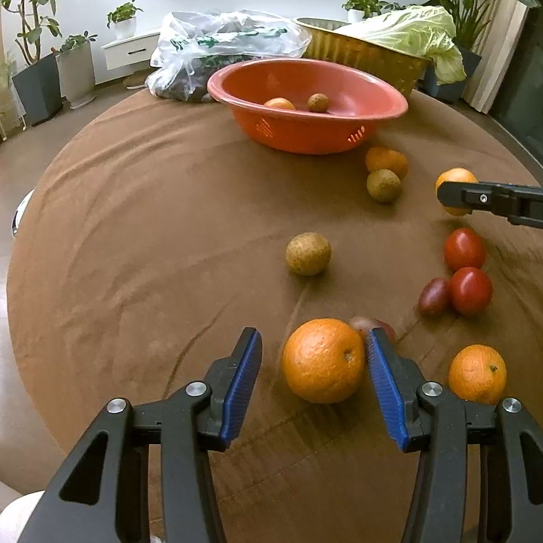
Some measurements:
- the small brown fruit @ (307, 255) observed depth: 0.170 meters.
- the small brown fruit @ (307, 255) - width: 0.029 meters.
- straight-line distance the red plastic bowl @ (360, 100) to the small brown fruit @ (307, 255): 0.264 meters.
